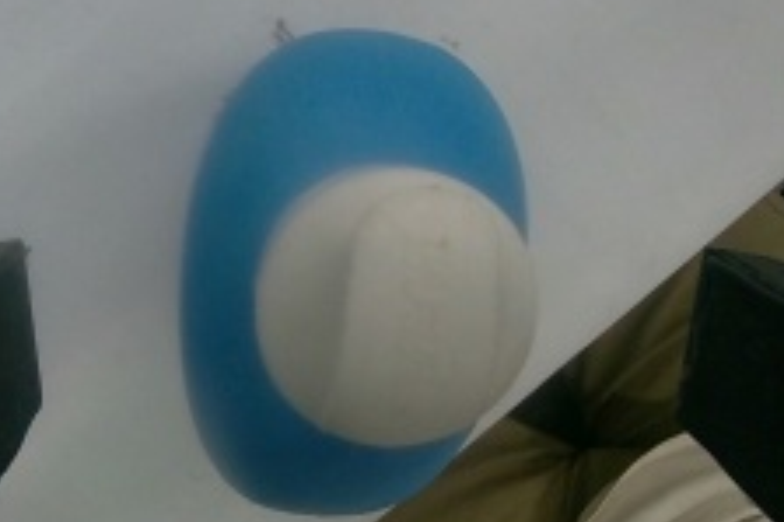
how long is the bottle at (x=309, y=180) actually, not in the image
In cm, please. Around 7.3 cm.
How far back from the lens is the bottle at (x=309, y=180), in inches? Around 3.6 in.
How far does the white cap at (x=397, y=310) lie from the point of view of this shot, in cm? Around 7.8 cm.
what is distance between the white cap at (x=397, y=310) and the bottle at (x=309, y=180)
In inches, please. Around 0.9 in.
